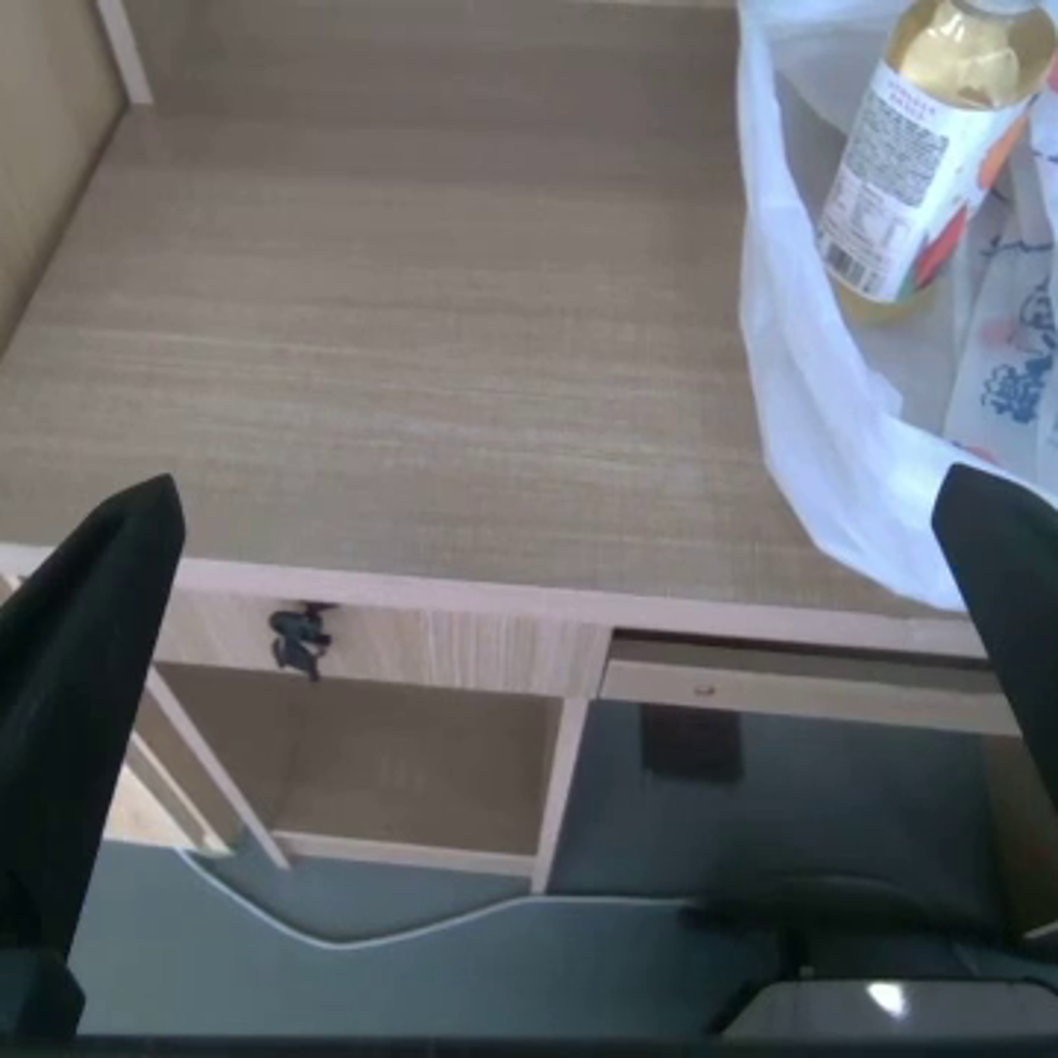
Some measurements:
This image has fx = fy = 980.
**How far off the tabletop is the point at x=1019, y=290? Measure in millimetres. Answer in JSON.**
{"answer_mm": 19}

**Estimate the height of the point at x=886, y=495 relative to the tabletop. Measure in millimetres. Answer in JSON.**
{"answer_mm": 67}

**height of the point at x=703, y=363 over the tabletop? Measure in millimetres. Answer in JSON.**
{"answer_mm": 0}

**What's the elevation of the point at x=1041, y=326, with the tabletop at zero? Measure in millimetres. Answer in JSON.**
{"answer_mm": 21}

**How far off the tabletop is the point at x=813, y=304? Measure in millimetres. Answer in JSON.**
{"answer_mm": 96}

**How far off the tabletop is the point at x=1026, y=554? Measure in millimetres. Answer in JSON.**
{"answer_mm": 267}

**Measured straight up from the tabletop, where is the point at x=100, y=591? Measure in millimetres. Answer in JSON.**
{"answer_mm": 268}

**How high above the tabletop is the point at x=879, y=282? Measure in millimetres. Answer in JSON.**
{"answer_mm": 25}

